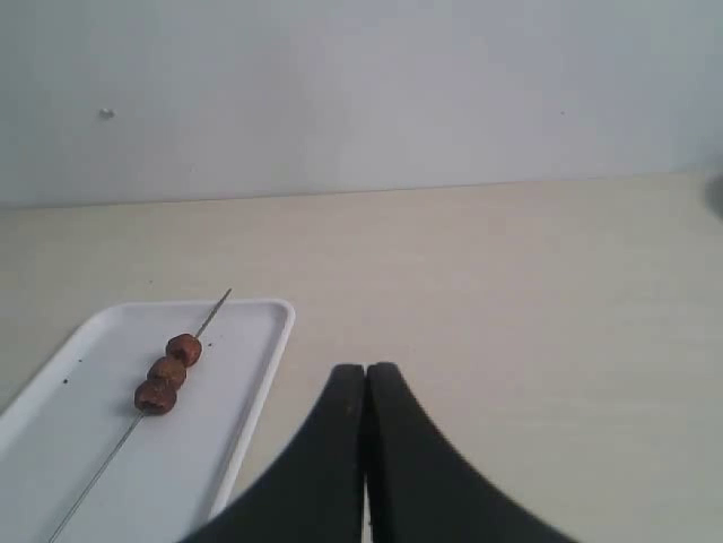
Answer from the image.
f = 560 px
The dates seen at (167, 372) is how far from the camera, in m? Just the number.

0.395

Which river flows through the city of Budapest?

The Danube

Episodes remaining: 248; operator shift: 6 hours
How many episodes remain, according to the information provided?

248 episodes

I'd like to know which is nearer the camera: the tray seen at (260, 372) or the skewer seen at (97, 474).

skewer

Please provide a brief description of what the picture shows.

The picture shows a dark gripper above a pale surface, with a white tray on the left holding a thin skewer threaded with three round brown items.

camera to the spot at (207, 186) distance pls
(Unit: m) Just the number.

0.708

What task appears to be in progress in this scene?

Handling a skewer of food-like items

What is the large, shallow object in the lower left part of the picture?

It is a white tray with a raised rim.

